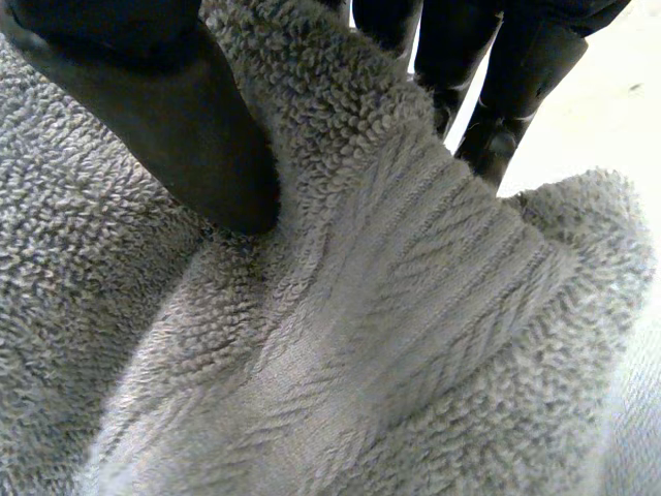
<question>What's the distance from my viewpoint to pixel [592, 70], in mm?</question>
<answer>~577 mm</answer>
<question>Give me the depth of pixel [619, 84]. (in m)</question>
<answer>~0.547 m</answer>
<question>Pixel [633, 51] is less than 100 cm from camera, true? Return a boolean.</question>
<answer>True</answer>
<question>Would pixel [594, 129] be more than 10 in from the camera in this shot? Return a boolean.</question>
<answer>True</answer>
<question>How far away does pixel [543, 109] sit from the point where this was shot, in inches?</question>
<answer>~25.5 in</answer>
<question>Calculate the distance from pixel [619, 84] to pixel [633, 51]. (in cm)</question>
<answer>~4.1 cm</answer>
